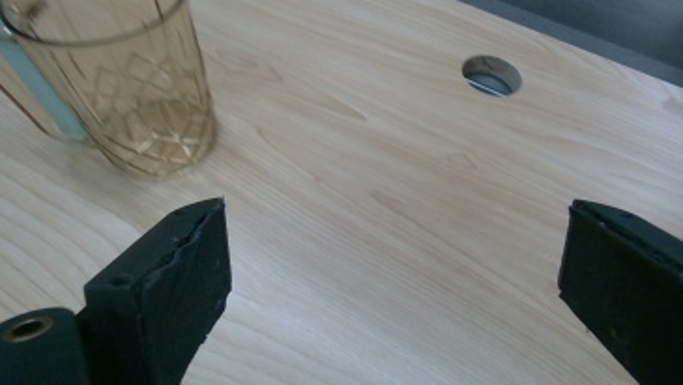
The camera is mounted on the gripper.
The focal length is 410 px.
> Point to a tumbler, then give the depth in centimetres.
(111, 68), 18.0 centimeters
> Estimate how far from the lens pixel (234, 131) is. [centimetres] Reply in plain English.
It's about 27.9 centimeters away.
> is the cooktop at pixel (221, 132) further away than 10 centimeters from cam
I can't spot any cooktop.
